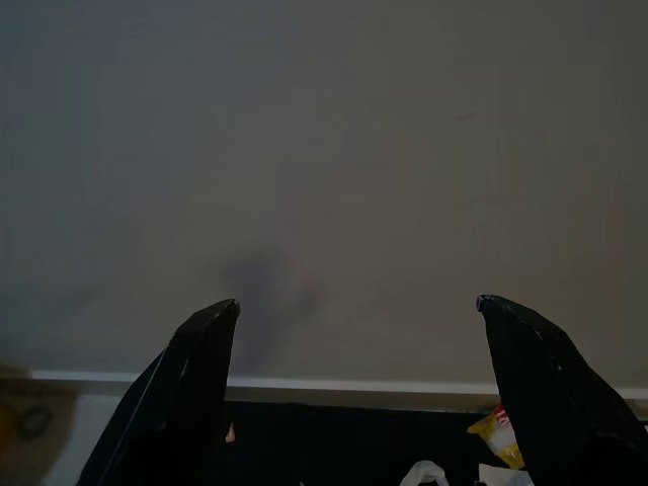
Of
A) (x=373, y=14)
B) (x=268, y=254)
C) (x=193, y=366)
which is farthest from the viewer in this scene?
(x=268, y=254)

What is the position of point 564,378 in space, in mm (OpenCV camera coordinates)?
(44, 25, 74)

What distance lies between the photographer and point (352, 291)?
0.472 meters

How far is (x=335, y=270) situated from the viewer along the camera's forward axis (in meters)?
0.445

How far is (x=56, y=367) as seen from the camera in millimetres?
789

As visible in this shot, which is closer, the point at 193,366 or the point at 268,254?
the point at 193,366

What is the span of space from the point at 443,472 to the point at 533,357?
68.5 cm

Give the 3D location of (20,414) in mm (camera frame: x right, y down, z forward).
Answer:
(-641, 371, 867)

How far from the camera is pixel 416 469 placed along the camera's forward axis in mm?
661

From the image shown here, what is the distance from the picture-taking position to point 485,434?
67.0cm

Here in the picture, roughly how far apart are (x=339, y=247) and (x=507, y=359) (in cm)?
32.0

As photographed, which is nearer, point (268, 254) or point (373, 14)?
point (373, 14)

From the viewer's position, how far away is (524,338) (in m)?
0.088

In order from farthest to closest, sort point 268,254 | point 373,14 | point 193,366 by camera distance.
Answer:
point 268,254
point 373,14
point 193,366

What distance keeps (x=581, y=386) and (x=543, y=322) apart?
0.057 feet

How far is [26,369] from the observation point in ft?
2.681

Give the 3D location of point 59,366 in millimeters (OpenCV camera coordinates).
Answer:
(-508, 243, 784)

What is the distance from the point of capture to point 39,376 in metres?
0.825

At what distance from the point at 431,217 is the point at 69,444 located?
86.0 cm

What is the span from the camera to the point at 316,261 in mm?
438
